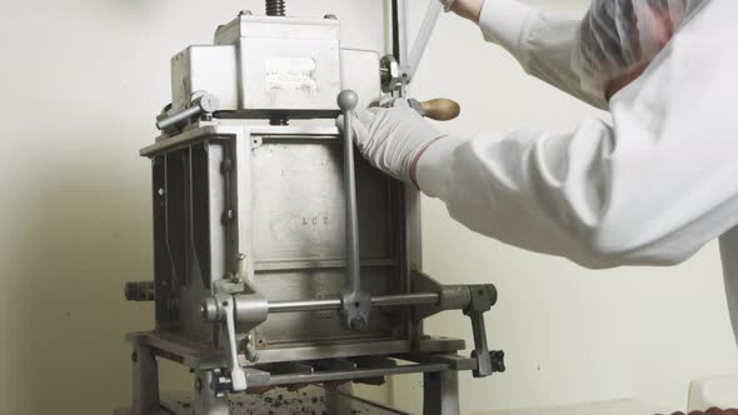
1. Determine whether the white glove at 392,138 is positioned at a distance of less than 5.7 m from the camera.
yes
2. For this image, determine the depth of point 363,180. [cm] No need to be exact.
approximately 249 cm
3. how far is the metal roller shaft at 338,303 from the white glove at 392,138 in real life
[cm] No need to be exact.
approximately 28 cm
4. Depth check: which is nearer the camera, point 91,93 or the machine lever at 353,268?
the machine lever at 353,268
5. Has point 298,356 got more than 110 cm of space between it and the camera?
yes
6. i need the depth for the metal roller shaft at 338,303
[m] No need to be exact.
approximately 2.31 m
